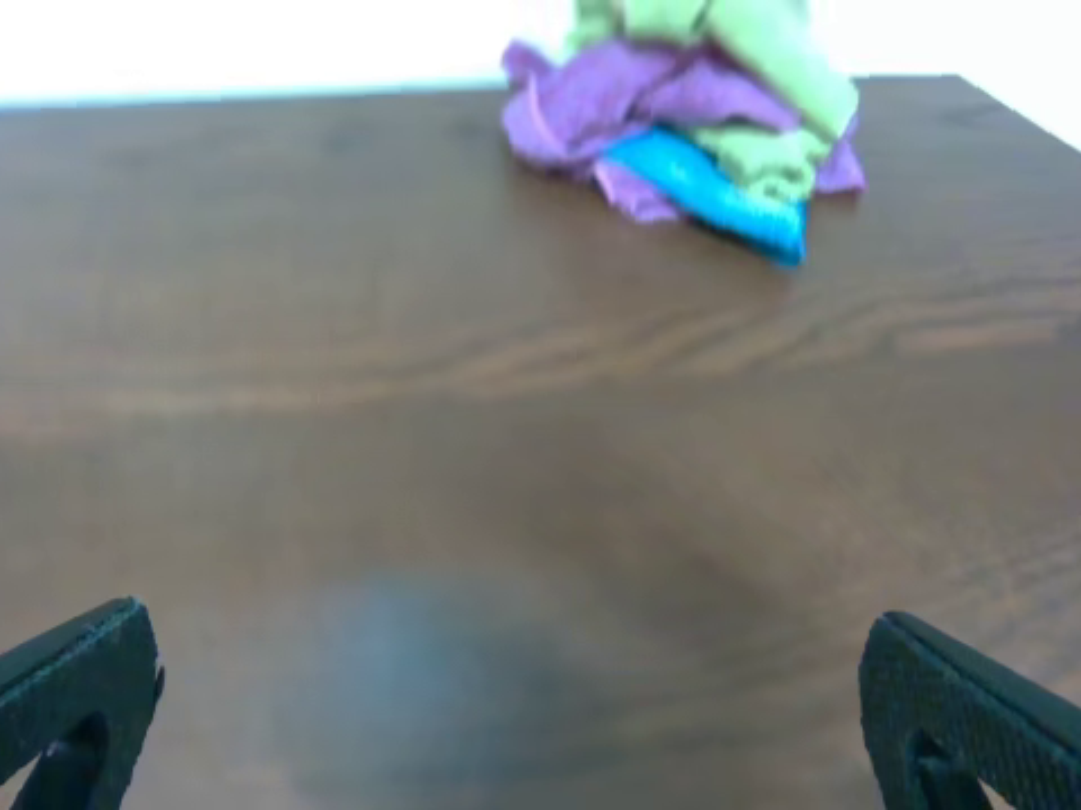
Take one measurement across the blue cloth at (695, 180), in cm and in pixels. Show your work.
Physical size ≈ 12.2 cm
Endpoints: (621, 141), (802, 238)
Size in pixels = √((802 − 621)² + (238 − 141)²) = 205 px
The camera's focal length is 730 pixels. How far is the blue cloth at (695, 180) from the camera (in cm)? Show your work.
Depth = focal length × physical size ÷ size in pixels = 730 × 12.2 ÷ 205 = 43.4 cm
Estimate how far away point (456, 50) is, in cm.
58.1
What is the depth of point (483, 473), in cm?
30.0
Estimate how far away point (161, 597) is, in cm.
25.5
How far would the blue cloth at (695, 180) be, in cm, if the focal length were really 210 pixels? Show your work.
Depth = focal length × physical size ÷ size in pixels = 210 × 12.2 ÷ 205 = 12.5 cm
